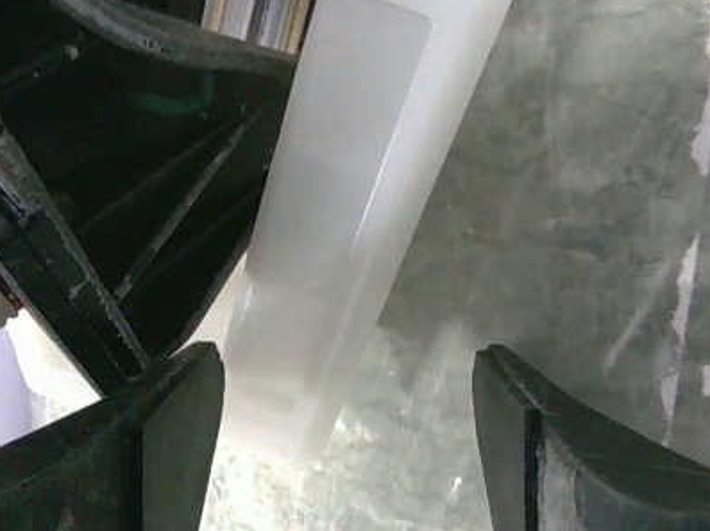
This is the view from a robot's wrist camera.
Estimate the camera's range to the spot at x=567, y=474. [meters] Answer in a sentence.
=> The estimated depth of the spot at x=567, y=474 from the camera is 0.078 meters.
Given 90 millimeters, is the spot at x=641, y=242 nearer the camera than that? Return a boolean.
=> False
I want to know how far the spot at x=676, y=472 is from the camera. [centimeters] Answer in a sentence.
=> The distance between the lens and the spot at x=676, y=472 is 7.6 centimeters.
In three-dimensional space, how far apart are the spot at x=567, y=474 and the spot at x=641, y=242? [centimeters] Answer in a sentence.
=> Taking depth into account, the spot at x=567, y=474 and the spot at x=641, y=242 are 5.7 centimeters apart.
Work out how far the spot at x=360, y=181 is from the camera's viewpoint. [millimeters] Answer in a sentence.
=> The camera sees the spot at x=360, y=181 at a depth of 123 millimeters.
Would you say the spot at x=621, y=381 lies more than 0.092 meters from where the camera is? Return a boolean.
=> True
